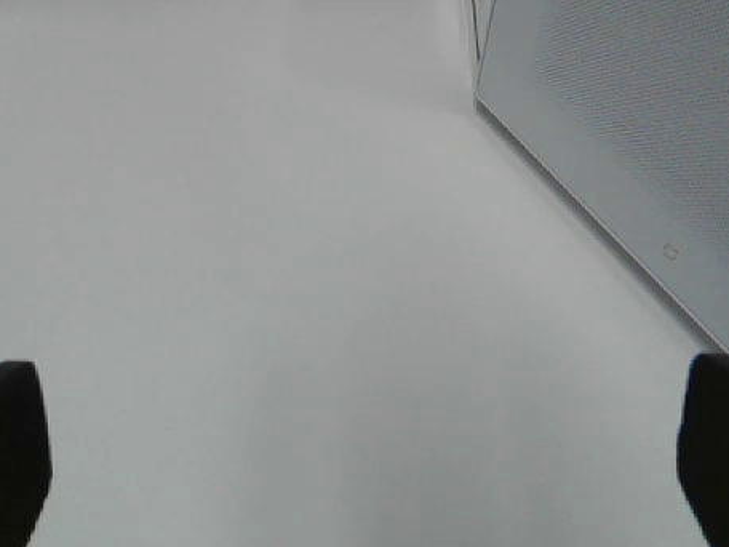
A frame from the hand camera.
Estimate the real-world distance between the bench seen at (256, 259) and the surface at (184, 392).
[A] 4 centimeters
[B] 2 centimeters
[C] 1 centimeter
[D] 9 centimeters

D

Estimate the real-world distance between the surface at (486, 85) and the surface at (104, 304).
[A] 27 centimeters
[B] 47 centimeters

A

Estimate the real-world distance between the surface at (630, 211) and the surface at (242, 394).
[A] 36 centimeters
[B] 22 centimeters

B

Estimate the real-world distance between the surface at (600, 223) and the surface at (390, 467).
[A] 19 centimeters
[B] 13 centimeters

A

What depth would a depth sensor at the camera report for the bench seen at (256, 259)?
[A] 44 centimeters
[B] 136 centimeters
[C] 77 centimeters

A

